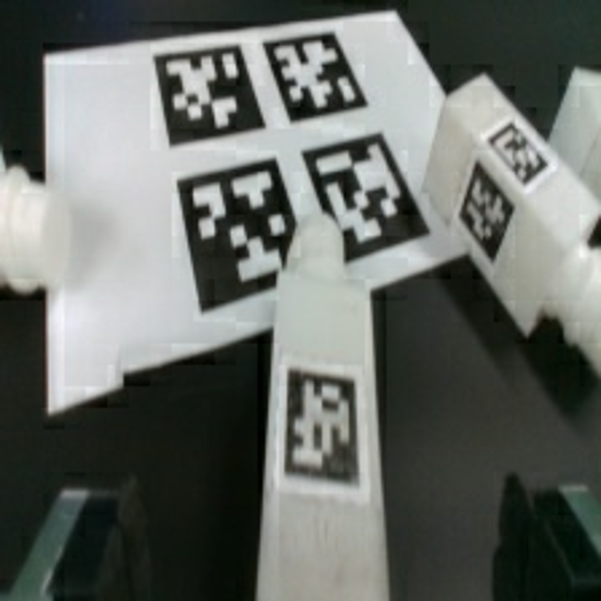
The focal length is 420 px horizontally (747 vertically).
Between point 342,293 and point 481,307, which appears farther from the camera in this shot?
point 481,307

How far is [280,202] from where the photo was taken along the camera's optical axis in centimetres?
19.1

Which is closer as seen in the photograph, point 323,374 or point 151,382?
point 323,374

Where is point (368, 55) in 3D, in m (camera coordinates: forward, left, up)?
(0.257, -0.039, 0.082)

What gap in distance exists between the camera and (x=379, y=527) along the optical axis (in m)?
0.102

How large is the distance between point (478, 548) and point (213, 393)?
3.63 inches

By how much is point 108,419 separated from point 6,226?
0.157 feet

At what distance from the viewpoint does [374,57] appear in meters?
0.257

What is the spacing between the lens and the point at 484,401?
0.162m

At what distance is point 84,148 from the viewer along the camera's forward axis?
0.618 ft

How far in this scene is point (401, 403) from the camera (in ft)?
0.511

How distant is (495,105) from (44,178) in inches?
7.73

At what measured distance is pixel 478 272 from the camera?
0.191m

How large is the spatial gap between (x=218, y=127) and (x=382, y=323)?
9.8 cm

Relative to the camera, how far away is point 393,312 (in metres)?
0.174

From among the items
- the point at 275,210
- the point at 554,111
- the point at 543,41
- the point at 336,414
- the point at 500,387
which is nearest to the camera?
the point at 336,414

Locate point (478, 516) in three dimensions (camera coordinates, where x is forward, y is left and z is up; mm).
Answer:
(142, -58, -41)

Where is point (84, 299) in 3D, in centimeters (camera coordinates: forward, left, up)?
(15.6, 8.0, -0.1)

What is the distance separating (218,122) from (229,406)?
0.096m

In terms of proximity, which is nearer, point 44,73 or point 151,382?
point 151,382

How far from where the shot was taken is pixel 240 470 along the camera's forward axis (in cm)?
13.6

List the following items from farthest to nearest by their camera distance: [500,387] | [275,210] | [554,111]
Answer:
1. [554,111]
2. [275,210]
3. [500,387]

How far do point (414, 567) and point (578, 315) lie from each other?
0.088 m
